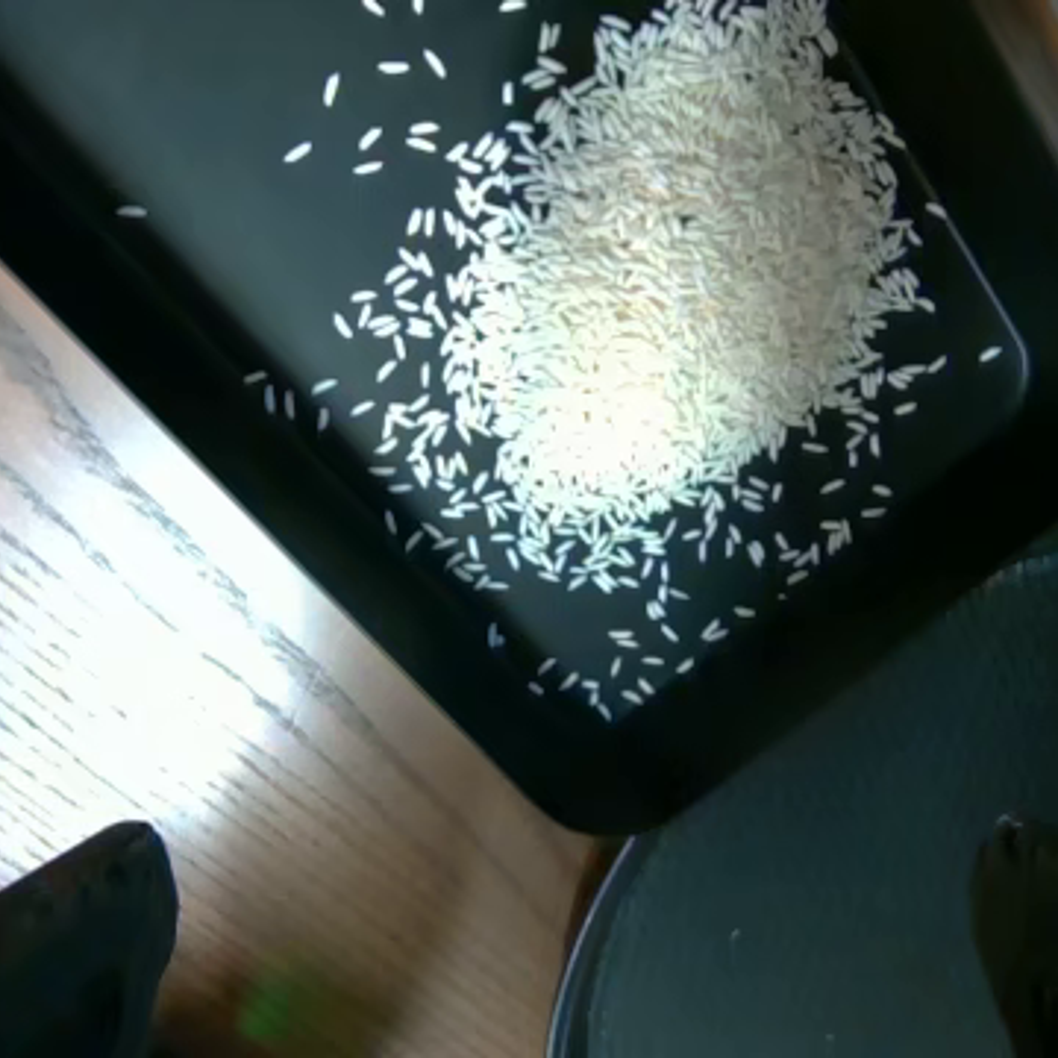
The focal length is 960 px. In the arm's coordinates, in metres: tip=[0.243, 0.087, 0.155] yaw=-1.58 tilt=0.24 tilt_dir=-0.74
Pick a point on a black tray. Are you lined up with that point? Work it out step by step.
Black tray: at (63, 107)
Where the gripper would land: (478, 484)
Error right in the picture ~ -0.093 m
Error up in the picture ~ 0.090 m
Picture right, in the arm's axes = (cos(yaw), sin(yaw)) = (cos(-1.58), sin(-1.58)) = (-0.009, -1.000)
Picture up, in the arm's axes = (-sin(yaw), cos(yaw)) = (1.000, -0.009)
Move = error right * picture right + error up * picture up = -0.093 * (-0.009, -1.000) + 0.090 * (1.000, -0.009) = (0.091, 0.092) m
Target = tip + move = (0.243, 0.087) + (0.091, 0.092) = (0.334, 0.179) m
Distance to move = sqrt(0.091**2 + 0.092**2) = 0.129 m
Lined up (within 0.02 m)? 0.129 >= 0.02, so no
